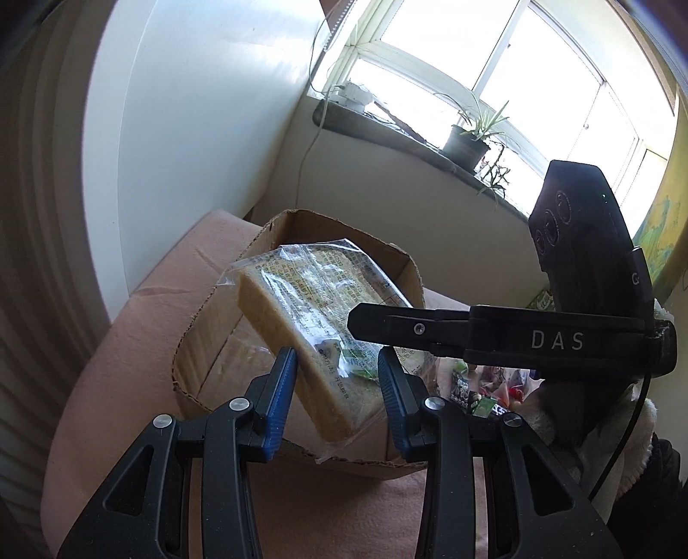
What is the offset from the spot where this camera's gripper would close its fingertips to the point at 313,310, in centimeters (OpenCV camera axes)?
(-1.3, -2.2, 0.2)

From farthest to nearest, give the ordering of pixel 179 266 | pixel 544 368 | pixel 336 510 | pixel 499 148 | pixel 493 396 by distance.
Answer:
pixel 499 148
pixel 493 396
pixel 179 266
pixel 336 510
pixel 544 368

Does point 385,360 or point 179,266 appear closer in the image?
point 385,360

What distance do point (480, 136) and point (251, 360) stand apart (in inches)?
32.99

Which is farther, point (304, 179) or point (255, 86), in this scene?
point (304, 179)

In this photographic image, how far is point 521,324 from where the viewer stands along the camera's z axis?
0.224ft

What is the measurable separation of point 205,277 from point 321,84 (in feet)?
2.234

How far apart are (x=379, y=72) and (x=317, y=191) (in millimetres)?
968

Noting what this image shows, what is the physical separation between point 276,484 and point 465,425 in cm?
14.2

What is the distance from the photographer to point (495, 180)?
56.7 cm

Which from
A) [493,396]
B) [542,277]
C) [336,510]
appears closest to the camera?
[336,510]

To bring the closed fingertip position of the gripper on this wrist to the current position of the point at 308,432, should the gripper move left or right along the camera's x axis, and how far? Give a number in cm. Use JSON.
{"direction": "left", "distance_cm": 2.2}

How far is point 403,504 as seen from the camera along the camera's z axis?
0.151 meters

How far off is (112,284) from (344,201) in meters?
0.670

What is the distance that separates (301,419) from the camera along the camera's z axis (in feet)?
0.591

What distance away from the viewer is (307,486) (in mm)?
144

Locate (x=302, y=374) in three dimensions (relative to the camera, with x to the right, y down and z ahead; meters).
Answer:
(-0.017, 0.042, 0.120)

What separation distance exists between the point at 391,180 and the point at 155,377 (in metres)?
0.723

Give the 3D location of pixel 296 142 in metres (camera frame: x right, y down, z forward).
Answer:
(-0.117, -0.394, 0.649)

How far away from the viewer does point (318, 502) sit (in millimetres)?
136

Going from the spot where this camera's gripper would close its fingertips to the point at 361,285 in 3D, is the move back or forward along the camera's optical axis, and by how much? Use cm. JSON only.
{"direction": "forward", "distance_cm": 3.0}

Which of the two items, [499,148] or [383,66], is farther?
[383,66]

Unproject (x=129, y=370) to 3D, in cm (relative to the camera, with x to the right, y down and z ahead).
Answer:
(-15.8, 6.5, 14.6)

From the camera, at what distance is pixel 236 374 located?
0.187 metres

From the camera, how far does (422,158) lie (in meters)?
0.661

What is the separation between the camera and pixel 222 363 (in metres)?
0.188

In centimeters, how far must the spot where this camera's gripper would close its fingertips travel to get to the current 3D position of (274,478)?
10.5
